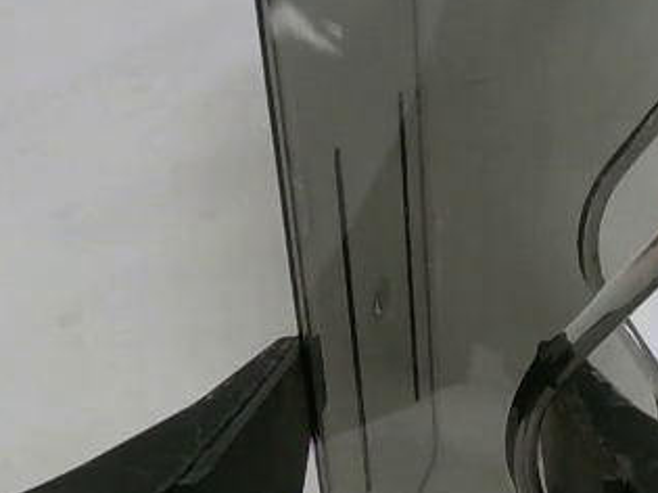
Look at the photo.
**Question:** I'd like to know the distance between the spot at pixel <333, 481> and the spot at pixel <218, 462>. [m]
**Answer:** about 0.07 m

**Question:** I'd like to know the distance between the spot at pixel <65, 209> and the spot at pixel <266, 180>. [m]
**Answer:** about 0.06 m

**Question:** I'd like to know the distance between the spot at pixel <17, 410> and the spot at pixel <163, 212>. [m]
**Answer:** about 0.09 m

